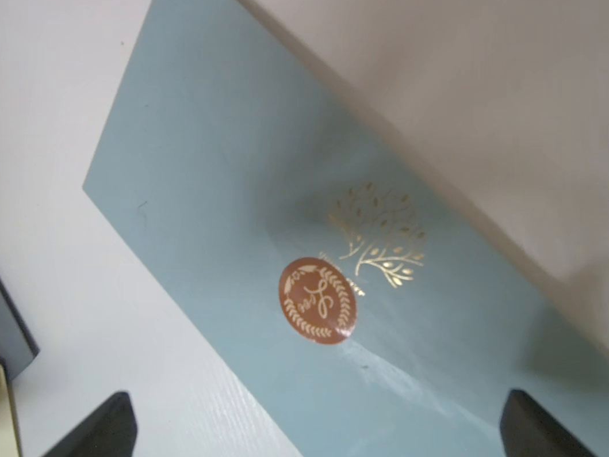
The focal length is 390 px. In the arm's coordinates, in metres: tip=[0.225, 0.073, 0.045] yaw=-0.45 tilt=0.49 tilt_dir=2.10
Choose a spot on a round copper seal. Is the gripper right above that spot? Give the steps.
Round copper seal: at (313, 288)
Going straight down, the gripper lands at: (363, 334)
Gap right in the image: about -0.019 m
Gap up in the image: about 0.012 m
Image right, in the arm's axes = (cos(yaw), sin(yaw)) = (cos(-0.45), sin(-0.45)) = (0.900, -0.435)
Image up, in the arm's axes = (-sin(yaw), cos(yaw)) = (0.435, 0.900)
Move = gap right * image right + gap up * image up = -0.019 * (0.900, -0.435) + 0.012 * (0.435, 0.900) = (-0.012, 0.019) m
Goal = tip + move = (0.225, 0.073) + (-0.012, 0.019) = (0.213, 0.092) m
Length of the move = sqrt((-0.012)^2 + 0.019^2) = 0.022 m
Lined up (within 0.02 m)? 0.022 >= 0.02, so no
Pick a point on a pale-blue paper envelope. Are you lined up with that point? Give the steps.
Pale-blue paper envelope: at (237, 162)
Going straight down, the gripper lands at: (363, 334)
Gap right in the image: about -0.048 m
Gap up in the image: about 0.052 m
Image right, in the arm's axes = (cos(yaw), sin(yaw)) = (cos(-0.45), sin(-0.45)) = (0.900, -0.435)
Image up, in the arm's axes = (-sin(yaw), cos(yaw)) = (0.435, 0.900)
Move = gap right * image right + gap up * image up = -0.048 * (0.900, -0.435) + 0.052 * (0.435, 0.900) = (-0.021, 0.068) m
Goal = tip + move = (0.225, 0.073) + (-0.021, 0.068) = (0.204, 0.141) m
Length of the move = sqrt((-0.021)^2 + 0.068^2) = 0.071 m
Lined up (within 0.02 m)? 0.071 >= 0.02, so no
